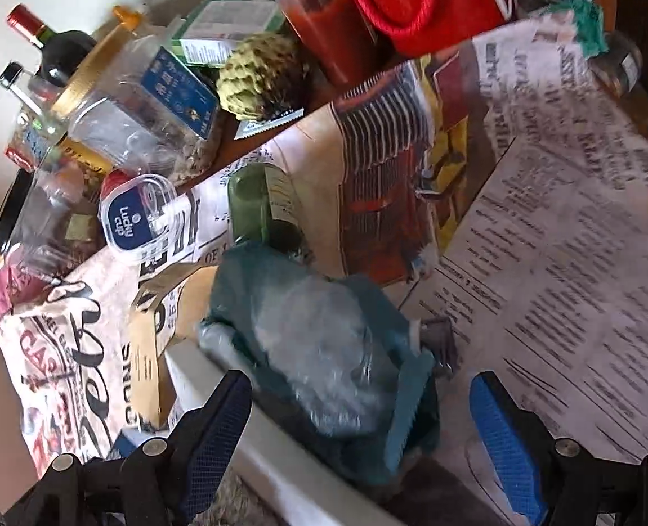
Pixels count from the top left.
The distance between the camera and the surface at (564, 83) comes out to one hundred sixty-three millimetres.
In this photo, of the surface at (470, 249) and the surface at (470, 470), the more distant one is the surface at (470, 249).
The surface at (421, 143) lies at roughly one hundred ninety-eight millimetres from the camera.
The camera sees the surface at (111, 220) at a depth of two hundred sixty millimetres.
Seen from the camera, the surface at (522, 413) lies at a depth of seventy-eight millimetres.
